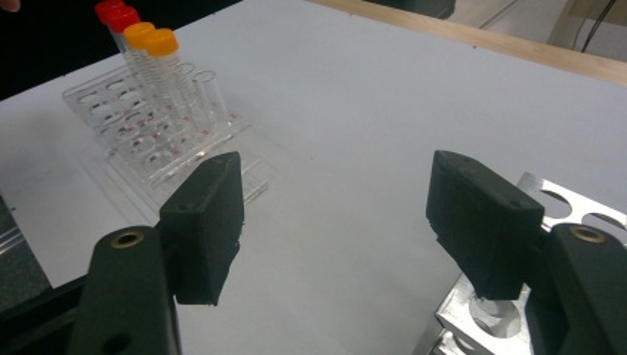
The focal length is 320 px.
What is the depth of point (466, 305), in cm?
13.0
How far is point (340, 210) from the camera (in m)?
0.26
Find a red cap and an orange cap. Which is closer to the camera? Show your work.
Red cap: at (120, 17), depth ≈ 23.1 cm
Orange cap: at (160, 42), depth ≈ 21.0 cm
Depths: 21.0 < 23.1
Answer: orange cap
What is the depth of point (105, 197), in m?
0.28
